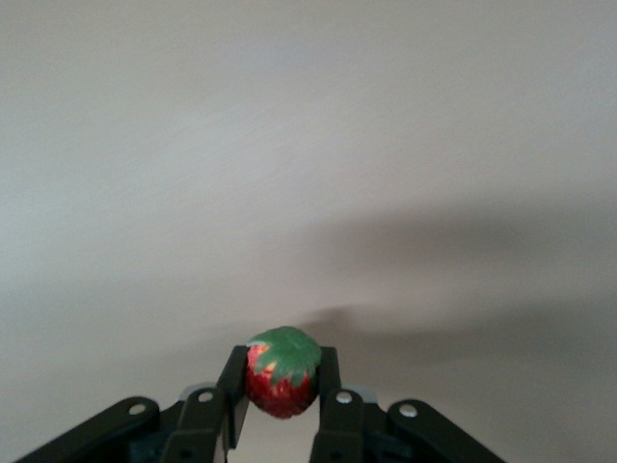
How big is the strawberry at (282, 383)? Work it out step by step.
Actual size ≈ 3.3 cm
Opposite edges: (281, 418), (284, 326)
Apparent size = √((284 - 281)² + (418 - 326)²) = 92 px
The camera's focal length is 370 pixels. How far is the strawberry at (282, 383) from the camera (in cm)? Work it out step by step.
Distance = focal length × actual size / apparent size = 370 × 3.3 / 92 = 13.3 cm
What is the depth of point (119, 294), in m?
0.205
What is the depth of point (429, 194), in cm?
17.5
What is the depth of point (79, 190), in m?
0.202
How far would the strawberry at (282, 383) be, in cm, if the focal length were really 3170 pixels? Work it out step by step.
Distance = focal length × actual size / apparent size = 3170 × 3.3 / 92 = 113.7 cm
